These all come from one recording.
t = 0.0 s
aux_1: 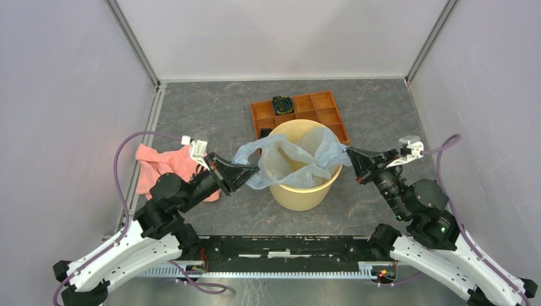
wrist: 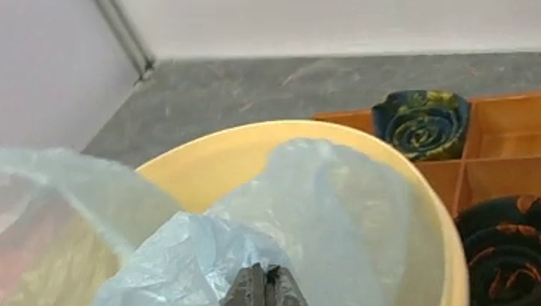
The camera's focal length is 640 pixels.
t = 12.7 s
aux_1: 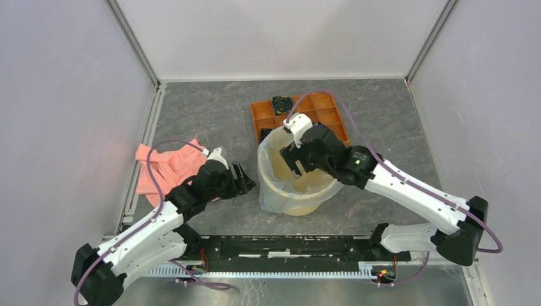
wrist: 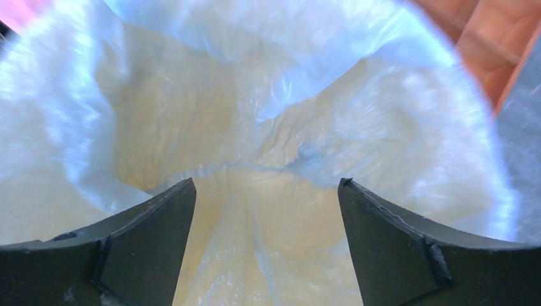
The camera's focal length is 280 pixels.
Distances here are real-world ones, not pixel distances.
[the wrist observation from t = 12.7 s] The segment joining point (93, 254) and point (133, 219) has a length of 2.7 centimeters.
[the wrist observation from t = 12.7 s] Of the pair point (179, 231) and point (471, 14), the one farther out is point (471, 14).
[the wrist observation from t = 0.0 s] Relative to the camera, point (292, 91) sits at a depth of 85.3 centimeters.
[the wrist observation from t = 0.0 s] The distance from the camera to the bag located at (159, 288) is 17.0 centimeters.
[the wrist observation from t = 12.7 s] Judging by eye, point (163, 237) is 10.5 centimeters from the camera.
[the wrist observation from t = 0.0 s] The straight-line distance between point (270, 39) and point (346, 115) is 30.6 centimeters.
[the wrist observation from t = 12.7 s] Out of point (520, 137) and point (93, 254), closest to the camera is point (93, 254).
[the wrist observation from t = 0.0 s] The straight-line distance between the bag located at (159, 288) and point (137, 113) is 82.1 centimeters.
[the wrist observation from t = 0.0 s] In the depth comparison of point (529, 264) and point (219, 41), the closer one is point (529, 264).
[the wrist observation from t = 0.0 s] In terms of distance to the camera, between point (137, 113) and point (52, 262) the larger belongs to point (137, 113).
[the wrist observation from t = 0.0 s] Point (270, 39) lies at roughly 95.0 centimeters from the camera.
